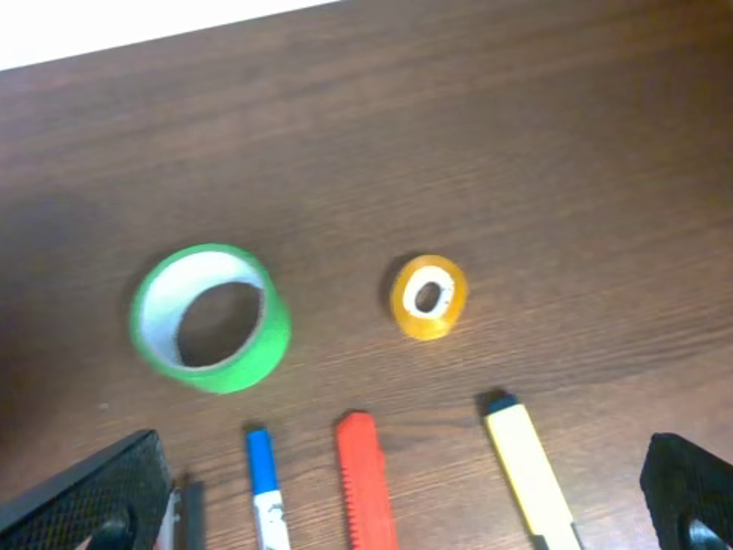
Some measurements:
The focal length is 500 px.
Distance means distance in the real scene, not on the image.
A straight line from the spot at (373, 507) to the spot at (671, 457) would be 25.1 cm long.
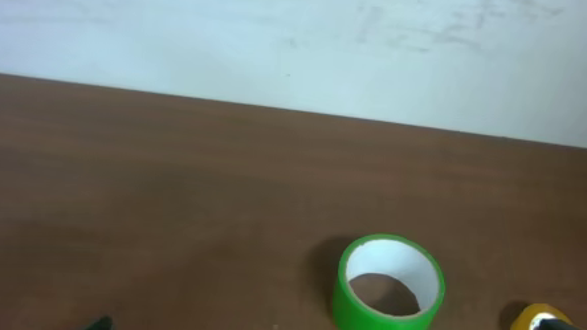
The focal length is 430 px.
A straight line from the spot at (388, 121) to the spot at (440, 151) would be 9.0 cm long.
